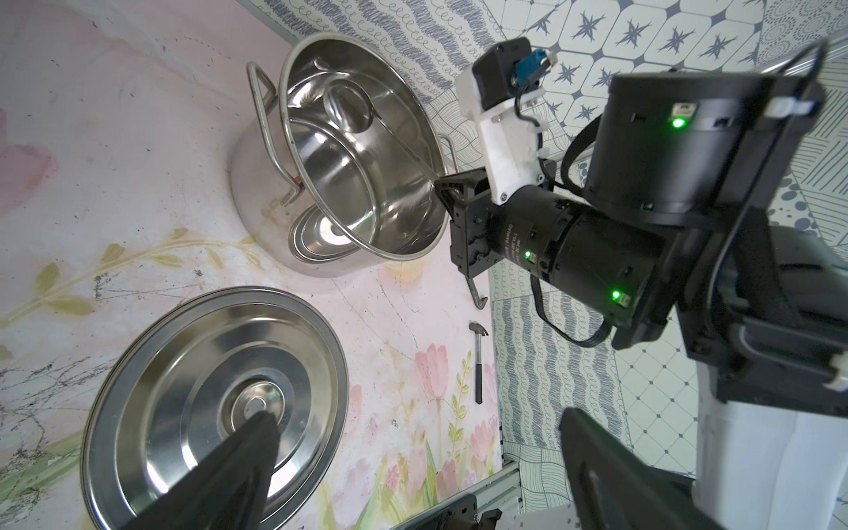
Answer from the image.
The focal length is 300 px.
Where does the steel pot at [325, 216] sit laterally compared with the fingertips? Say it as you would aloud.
left: eighty-eight millimetres
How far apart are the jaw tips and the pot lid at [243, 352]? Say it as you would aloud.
three hundred twenty-six millimetres
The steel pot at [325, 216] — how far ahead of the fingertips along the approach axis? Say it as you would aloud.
two hundred six millimetres
